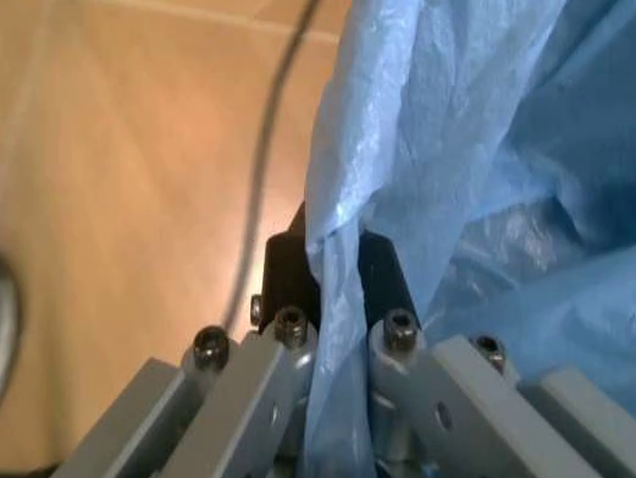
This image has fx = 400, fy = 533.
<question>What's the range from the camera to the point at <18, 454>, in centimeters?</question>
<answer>30.1</answer>
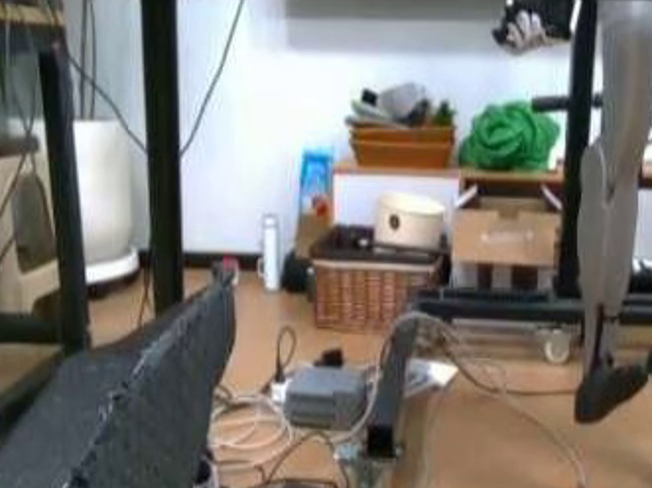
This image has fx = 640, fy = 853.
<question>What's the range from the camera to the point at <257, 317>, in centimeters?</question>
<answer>228.4</answer>
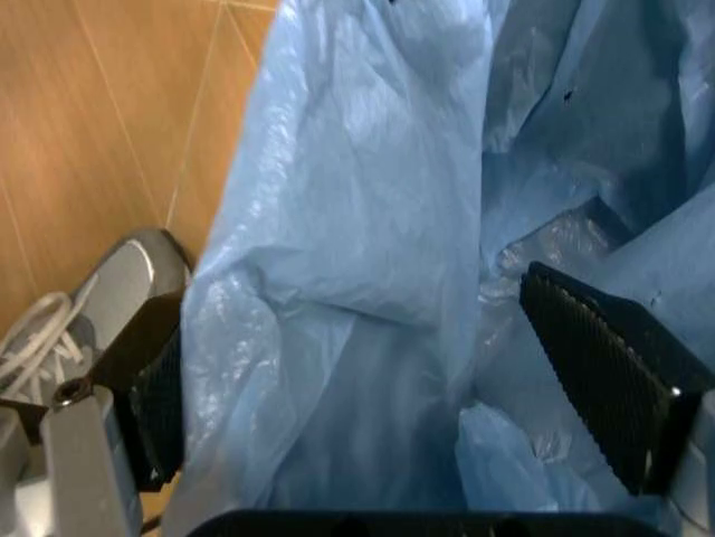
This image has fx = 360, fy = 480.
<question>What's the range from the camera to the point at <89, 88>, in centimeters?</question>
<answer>37.8</answer>
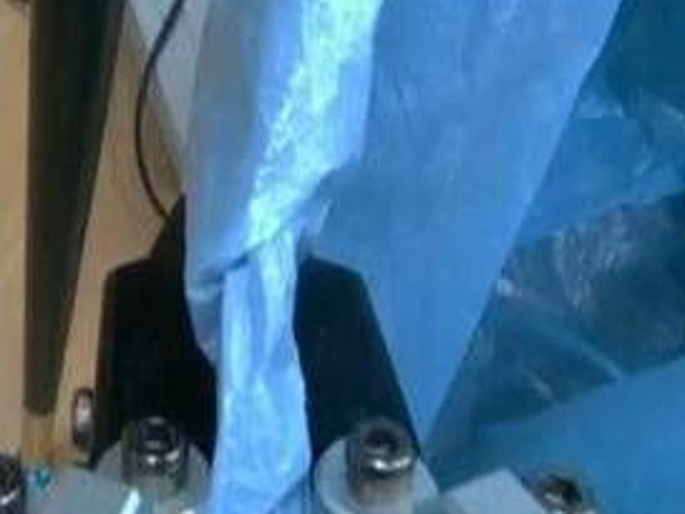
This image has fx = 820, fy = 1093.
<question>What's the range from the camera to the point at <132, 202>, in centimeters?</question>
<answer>76.6</answer>
